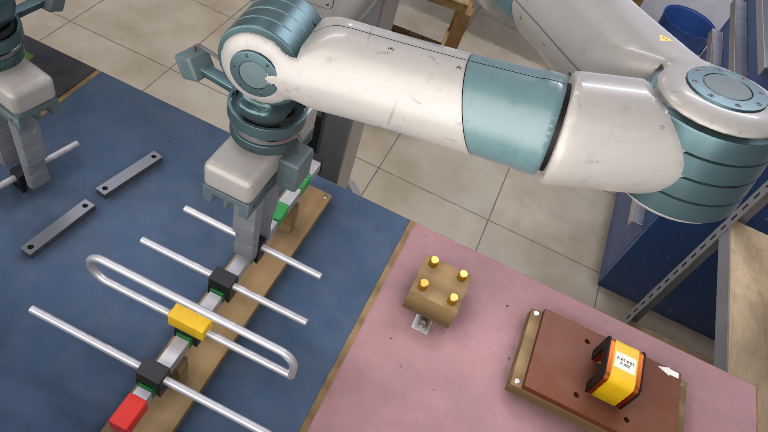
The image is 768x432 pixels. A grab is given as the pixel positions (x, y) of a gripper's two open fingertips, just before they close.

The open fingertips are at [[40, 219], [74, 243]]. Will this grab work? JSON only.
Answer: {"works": true}

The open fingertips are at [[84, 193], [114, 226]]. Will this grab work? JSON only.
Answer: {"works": false, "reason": "slips"}

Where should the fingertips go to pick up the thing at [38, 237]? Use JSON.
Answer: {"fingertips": [[47, 222], [72, 238]]}

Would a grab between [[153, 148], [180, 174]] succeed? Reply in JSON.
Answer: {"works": false, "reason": "slips"}

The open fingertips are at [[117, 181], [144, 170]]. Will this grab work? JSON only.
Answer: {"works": false, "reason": "too_narrow"}

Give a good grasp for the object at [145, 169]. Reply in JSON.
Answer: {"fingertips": [[120, 168], [141, 184]]}

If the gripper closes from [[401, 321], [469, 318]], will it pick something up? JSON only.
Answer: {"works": false, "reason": "slips"}

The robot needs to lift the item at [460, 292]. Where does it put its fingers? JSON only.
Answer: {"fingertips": [[407, 276], [467, 305]]}

